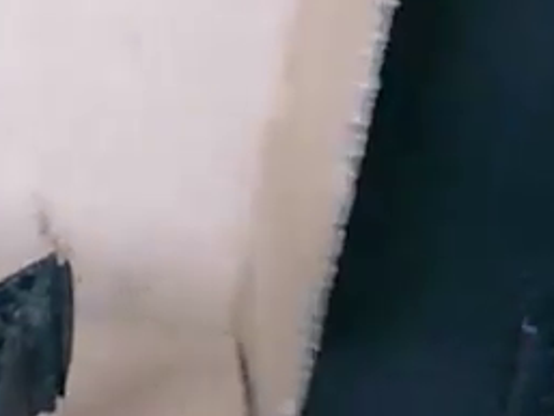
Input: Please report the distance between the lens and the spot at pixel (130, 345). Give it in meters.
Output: 0.177 meters.
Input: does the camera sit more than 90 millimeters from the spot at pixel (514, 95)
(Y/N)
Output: Y.
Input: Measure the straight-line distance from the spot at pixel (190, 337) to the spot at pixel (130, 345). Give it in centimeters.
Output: 1.3 centimeters.
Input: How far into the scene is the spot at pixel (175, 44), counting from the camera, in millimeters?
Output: 179 millimeters.
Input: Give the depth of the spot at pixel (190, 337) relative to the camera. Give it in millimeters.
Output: 185 millimeters.
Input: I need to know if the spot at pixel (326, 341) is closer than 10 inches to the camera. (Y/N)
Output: Y.
